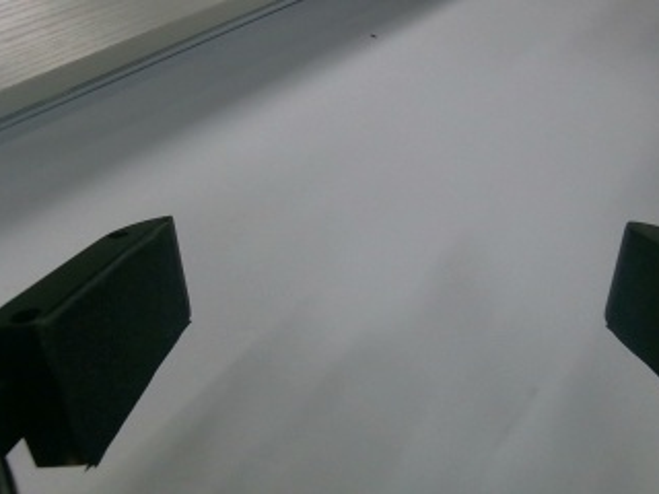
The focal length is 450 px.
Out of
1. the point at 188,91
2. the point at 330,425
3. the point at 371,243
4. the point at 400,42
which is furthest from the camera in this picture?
the point at 400,42

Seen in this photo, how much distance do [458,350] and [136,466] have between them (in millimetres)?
91

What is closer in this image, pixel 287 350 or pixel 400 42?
pixel 287 350

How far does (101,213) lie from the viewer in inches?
6.10

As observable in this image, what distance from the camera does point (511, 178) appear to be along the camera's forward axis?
17.3 centimetres

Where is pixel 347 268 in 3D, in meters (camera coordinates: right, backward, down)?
(0.006, -0.147, 0.007)

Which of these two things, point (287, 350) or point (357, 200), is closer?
point (287, 350)

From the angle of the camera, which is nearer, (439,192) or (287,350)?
(287,350)

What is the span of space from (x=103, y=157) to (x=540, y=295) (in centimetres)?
16.1

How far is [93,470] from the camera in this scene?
4.47 inches

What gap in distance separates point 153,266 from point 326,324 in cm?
6.7

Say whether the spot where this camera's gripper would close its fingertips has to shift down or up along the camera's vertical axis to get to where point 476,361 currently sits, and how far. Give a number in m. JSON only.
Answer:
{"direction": "down", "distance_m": 0.032}

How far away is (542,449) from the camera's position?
0.118 m

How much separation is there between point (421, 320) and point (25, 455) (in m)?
0.102

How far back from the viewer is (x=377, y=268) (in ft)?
0.485

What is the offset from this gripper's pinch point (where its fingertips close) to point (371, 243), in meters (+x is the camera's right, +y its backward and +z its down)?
(-0.005, -0.043, -0.003)

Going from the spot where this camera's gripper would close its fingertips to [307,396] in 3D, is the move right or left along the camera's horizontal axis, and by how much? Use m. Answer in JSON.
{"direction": "left", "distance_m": 0.025}

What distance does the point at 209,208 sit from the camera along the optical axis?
0.158m

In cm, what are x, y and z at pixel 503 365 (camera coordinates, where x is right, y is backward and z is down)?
(5.3, -13.1, 3.6)

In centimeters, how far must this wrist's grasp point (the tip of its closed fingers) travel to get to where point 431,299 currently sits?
3.8

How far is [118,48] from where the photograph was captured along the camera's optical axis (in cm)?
18.0

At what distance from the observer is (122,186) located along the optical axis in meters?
0.161

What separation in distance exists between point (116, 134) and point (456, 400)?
0.500 feet

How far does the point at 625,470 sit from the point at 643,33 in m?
0.243

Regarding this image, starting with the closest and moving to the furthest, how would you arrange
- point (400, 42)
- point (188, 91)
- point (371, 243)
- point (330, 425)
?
point (330, 425)
point (371, 243)
point (188, 91)
point (400, 42)

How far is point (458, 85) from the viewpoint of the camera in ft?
0.666

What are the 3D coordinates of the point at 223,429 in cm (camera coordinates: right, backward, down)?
(-2.7, -11.9, 4.8)
